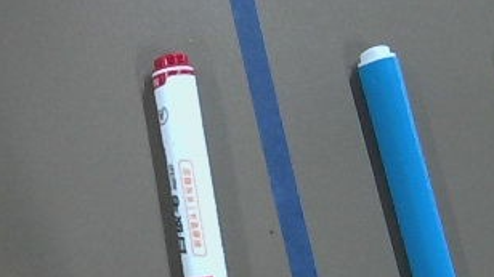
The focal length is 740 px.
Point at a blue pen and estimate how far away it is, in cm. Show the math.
Position in the image: (380, 76)
Edges: (400, 227), (439, 217)
Apparent size = √((439 − 400)² + (227 − 217)²) = 40 px
Actual size ≈ 1.5 cm
Depth = focal length × actual size ÷ apparent size = 740 × 1.5 ÷ 40 = 27.8 cm
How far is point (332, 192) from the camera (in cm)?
28.6
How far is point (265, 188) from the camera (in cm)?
28.1
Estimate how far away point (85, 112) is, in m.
0.271
